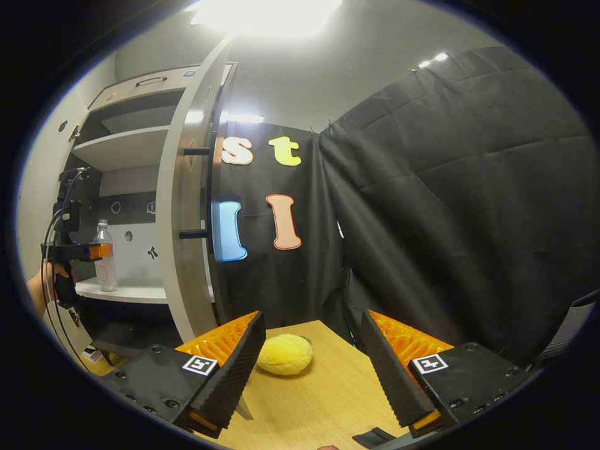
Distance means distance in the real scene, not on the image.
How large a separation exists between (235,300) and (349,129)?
126.0cm

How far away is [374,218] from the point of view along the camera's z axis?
0.933 metres

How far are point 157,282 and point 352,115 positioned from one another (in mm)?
1425

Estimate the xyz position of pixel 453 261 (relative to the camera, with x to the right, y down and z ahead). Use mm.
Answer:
(559, 150, 556)

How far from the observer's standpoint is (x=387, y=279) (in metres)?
0.787

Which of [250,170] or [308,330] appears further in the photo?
[250,170]

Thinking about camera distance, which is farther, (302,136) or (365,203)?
(302,136)

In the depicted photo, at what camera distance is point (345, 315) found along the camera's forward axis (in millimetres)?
990

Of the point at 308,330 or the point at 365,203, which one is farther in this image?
the point at 365,203

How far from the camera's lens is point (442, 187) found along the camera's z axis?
23.52 inches

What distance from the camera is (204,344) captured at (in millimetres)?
87

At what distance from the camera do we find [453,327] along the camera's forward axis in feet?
1.627

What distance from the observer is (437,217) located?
0.621m

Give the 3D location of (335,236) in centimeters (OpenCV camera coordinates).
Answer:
(20.0, 7.4, 110.7)

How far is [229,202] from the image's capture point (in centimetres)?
87.5

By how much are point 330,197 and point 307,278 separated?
560 mm

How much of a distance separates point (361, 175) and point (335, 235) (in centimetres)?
40.7
